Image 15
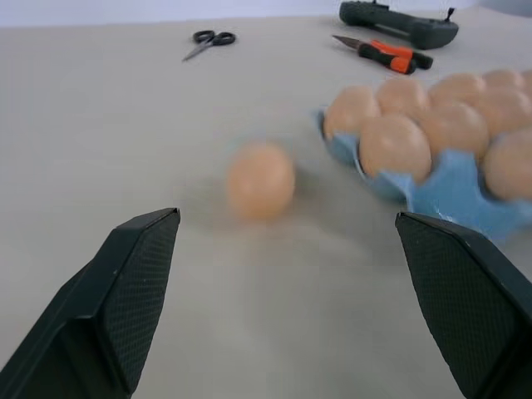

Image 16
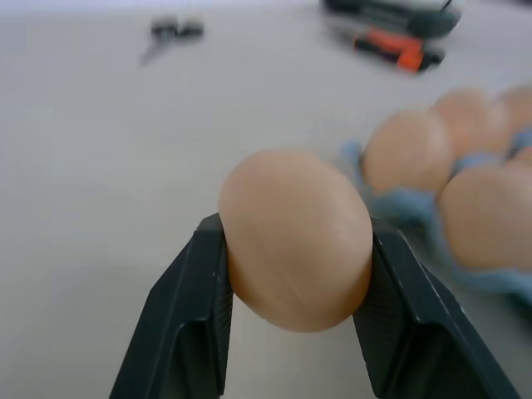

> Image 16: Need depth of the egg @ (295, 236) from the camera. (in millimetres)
68 mm
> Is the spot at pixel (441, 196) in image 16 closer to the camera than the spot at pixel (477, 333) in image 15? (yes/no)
No
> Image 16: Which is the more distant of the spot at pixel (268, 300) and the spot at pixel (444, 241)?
The spot at pixel (444, 241)
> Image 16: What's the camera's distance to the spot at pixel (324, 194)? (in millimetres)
71 mm
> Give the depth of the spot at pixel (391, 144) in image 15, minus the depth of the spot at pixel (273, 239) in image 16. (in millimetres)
127 mm
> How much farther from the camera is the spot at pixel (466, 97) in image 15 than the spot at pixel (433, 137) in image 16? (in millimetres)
70 mm
